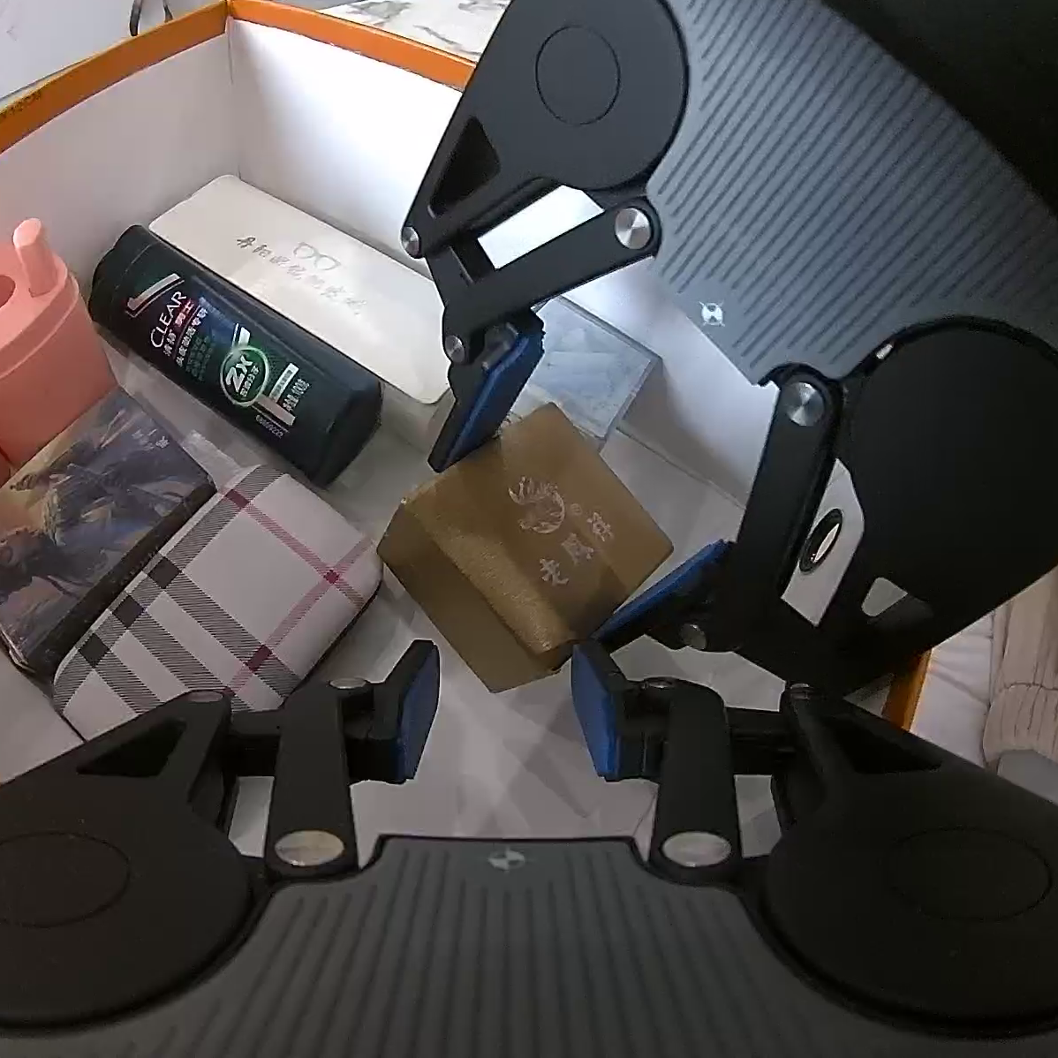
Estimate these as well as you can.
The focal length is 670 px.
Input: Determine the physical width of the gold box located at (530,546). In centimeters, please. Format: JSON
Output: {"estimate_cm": 7.1}
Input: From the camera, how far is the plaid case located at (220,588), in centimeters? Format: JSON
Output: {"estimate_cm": 18.0}
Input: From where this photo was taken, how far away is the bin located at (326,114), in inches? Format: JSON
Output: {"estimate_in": 8.4}
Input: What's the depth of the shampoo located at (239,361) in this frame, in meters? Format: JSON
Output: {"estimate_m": 0.206}
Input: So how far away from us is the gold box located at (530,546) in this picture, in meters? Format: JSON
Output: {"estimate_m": 0.182}
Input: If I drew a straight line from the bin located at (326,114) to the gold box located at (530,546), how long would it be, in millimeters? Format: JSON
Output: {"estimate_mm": 176}
